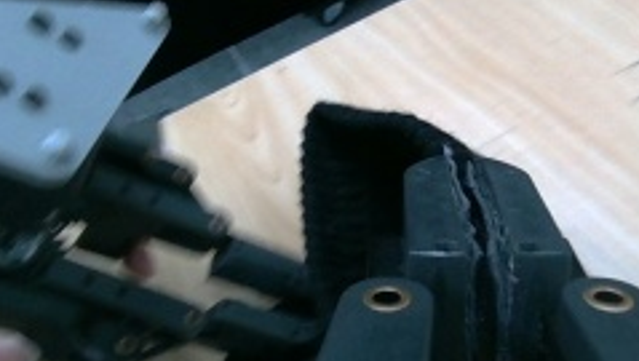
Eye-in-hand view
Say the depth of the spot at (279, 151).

about 31.4cm

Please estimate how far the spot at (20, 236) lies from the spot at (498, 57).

about 23.7cm

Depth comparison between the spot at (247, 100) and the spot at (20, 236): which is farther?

the spot at (247, 100)

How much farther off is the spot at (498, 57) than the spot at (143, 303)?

about 11.8cm

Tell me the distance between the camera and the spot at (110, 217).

about 21.1cm

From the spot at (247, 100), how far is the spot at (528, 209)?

about 28.3cm

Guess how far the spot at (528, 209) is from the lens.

about 8.5cm

